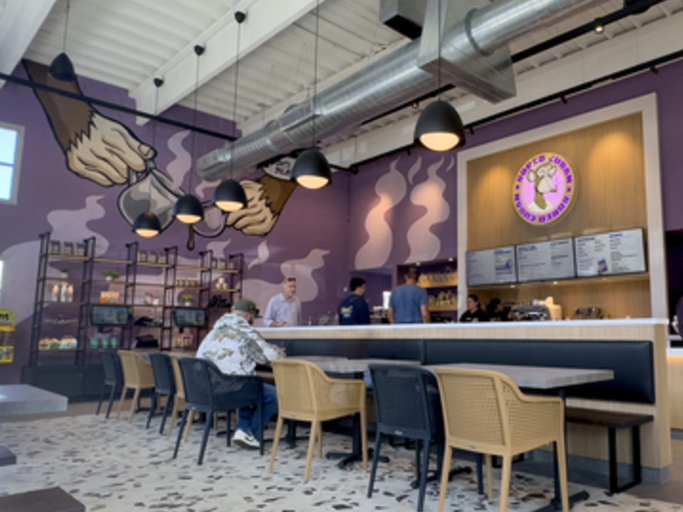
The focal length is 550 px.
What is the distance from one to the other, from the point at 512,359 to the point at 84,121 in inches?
338

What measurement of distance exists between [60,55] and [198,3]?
2.40 metres

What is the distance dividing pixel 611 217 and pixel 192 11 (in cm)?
630

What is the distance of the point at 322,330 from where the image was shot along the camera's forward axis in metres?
6.25

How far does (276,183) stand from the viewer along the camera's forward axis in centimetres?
1149

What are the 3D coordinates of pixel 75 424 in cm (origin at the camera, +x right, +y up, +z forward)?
(-293, -196, 712)

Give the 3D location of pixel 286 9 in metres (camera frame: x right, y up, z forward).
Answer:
(-0.55, 2.89, 6.80)

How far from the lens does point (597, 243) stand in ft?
23.1

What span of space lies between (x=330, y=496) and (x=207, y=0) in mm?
6453

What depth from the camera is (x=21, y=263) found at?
949 cm

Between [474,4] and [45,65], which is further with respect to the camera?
[45,65]

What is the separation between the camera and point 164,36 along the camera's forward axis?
8.73 m

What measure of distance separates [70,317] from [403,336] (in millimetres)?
6493

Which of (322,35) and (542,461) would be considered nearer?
(542,461)

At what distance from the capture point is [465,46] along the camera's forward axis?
5.37 m

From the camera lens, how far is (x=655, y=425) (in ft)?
10.9

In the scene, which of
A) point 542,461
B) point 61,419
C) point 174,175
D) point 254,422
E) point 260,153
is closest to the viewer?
point 542,461

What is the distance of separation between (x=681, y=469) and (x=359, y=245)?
8.67m

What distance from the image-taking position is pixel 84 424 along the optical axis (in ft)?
23.3

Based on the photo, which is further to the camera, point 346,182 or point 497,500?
point 346,182

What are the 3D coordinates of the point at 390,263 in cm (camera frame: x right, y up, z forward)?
(108, -16, 1095)

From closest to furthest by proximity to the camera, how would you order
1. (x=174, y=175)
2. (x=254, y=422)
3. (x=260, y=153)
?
(x=254, y=422)
(x=260, y=153)
(x=174, y=175)

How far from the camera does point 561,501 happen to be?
293 centimetres
